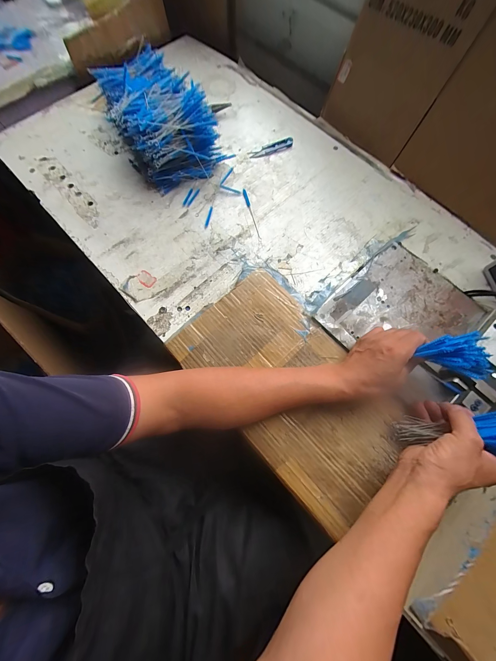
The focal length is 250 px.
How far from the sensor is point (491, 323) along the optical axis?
1.272 feet

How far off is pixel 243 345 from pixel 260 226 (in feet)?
0.814

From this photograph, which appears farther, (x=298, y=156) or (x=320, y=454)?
(x=298, y=156)

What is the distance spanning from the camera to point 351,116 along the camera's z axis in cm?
58.8

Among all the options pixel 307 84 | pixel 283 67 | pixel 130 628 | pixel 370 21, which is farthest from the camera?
pixel 307 84

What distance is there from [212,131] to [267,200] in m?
0.160

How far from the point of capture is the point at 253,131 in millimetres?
581

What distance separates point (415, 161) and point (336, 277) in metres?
0.320

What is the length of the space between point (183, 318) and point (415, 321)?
0.399 meters

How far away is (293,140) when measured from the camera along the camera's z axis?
1.865 ft

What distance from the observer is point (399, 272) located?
17.97 inches

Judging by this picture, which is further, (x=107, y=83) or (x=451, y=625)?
(x=107, y=83)

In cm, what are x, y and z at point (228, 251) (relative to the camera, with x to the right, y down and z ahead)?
(-3.7, -15.1, 47.9)

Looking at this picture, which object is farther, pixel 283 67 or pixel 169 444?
pixel 283 67

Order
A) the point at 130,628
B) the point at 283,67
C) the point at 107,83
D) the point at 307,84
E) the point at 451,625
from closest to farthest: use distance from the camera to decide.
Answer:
1. the point at 130,628
2. the point at 451,625
3. the point at 107,83
4. the point at 283,67
5. the point at 307,84

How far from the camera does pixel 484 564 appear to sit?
1.089 feet

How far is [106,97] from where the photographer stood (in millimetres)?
533

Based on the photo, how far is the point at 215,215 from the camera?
0.504 meters

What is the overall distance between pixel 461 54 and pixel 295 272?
439 mm

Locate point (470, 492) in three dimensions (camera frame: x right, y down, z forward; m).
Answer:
(0.313, 0.229, 0.353)

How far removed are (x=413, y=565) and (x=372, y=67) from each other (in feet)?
2.733

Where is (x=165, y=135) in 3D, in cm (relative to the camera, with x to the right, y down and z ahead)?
(-14.9, -35.2, 45.3)

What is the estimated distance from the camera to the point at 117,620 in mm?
205
